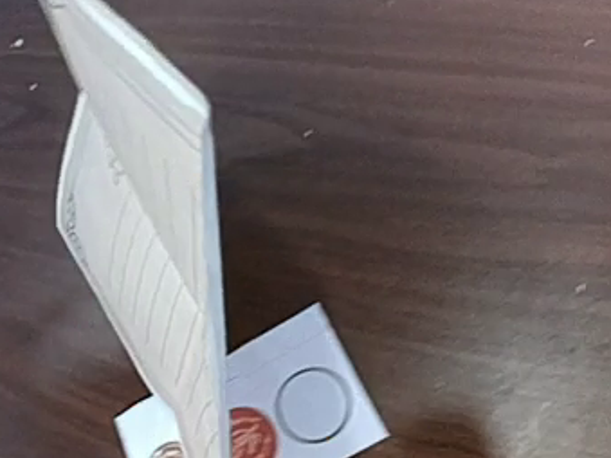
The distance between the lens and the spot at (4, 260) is 13.3 inches.
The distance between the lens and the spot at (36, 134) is 14.4 inches.
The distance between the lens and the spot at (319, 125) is 11.9 inches.
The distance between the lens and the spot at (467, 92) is 11.2 inches.
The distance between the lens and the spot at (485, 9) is 11.7 inches.
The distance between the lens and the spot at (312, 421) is 9.9 inches.
